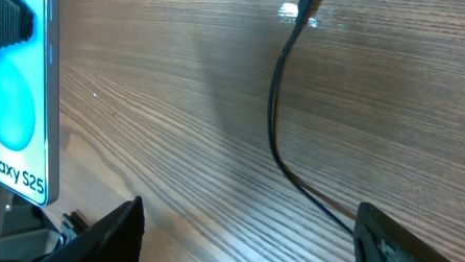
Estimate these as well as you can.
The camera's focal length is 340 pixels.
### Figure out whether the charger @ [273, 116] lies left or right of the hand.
Right, as far as I can tell.

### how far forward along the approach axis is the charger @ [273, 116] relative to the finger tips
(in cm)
The charger @ [273, 116] is 20.6 centimeters ahead.

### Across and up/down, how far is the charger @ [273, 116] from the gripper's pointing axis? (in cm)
Move 2.2 centimeters right and 7.8 centimeters down.

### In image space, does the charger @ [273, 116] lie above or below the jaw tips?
In the image, the charger @ [273, 116] is above the jaw tips.

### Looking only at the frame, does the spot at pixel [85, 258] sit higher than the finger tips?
No.

